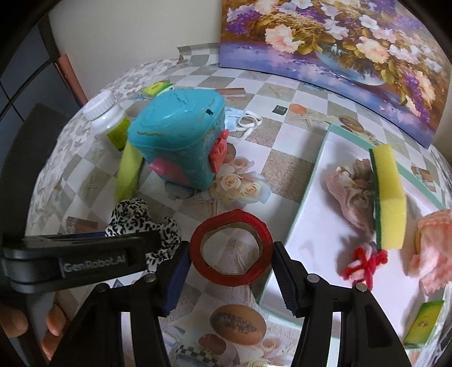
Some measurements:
Give your best guess for how wide the red tape roll is. 5.5 cm
Camera-to-red tape roll range? 11.8 cm
